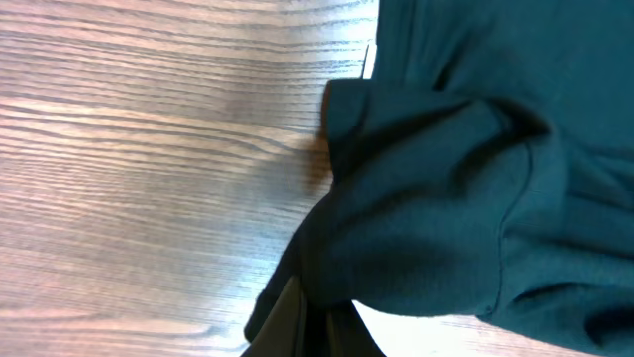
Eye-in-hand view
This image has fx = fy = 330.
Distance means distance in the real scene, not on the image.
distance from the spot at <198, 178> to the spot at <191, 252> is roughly 2 in
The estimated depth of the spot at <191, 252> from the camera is 9 in.
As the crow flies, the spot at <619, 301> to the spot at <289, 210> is 10 in.
